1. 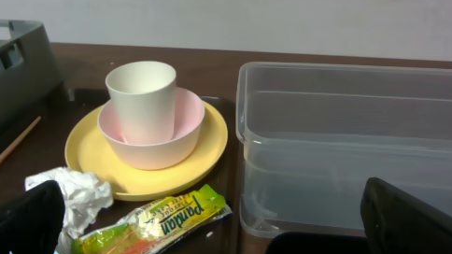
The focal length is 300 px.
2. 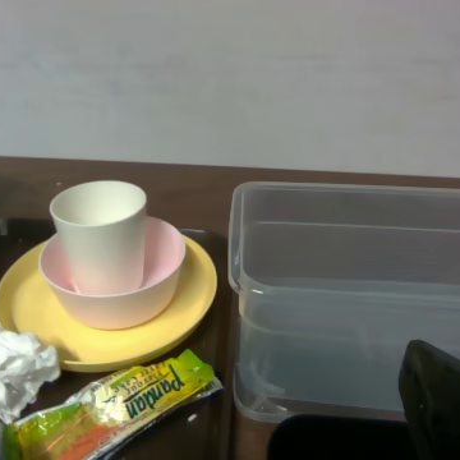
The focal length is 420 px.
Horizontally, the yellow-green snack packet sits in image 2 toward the left.
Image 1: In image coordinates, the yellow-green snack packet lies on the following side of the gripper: left.
